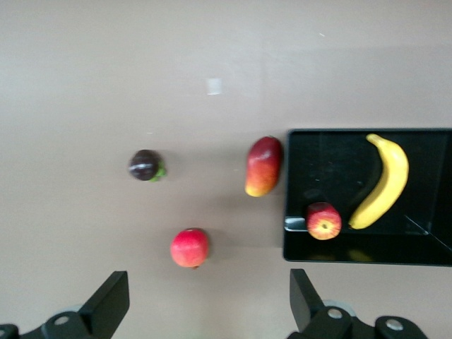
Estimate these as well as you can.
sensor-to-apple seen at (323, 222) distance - 0.514 m
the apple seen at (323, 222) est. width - 0.063 m
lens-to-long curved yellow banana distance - 0.501 m
